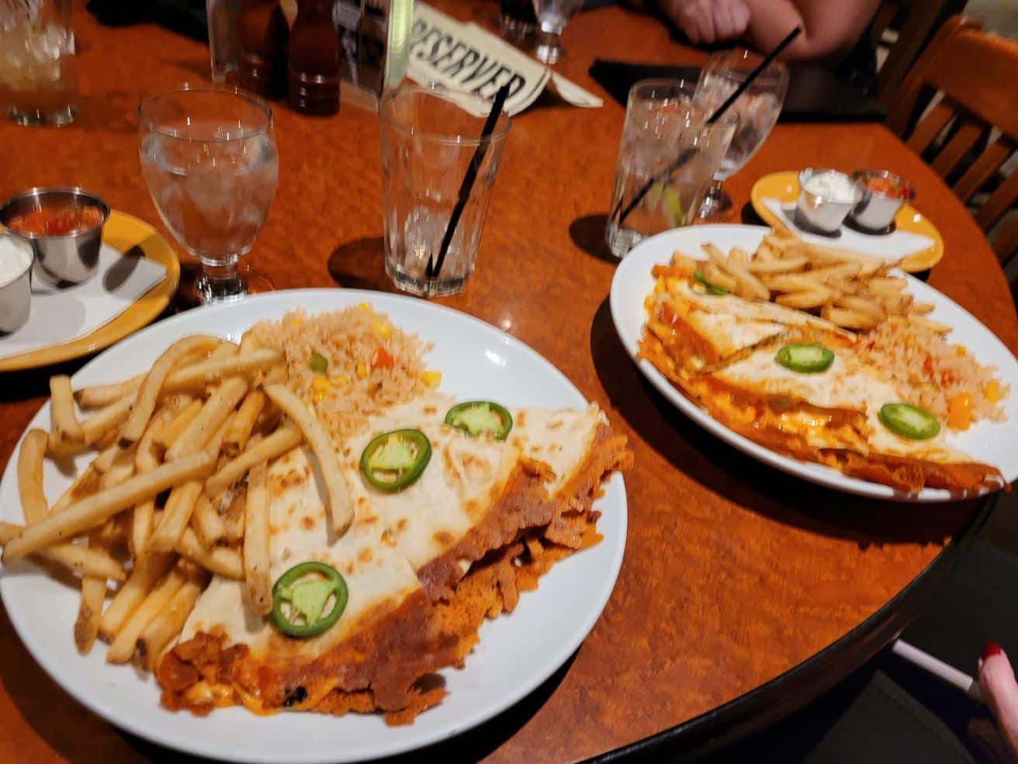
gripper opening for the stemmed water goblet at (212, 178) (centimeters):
8
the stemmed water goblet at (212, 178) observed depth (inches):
24
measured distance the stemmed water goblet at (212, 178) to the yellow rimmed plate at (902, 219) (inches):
24
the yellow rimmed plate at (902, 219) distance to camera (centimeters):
92
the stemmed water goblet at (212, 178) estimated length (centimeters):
14
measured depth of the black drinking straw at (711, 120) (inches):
32
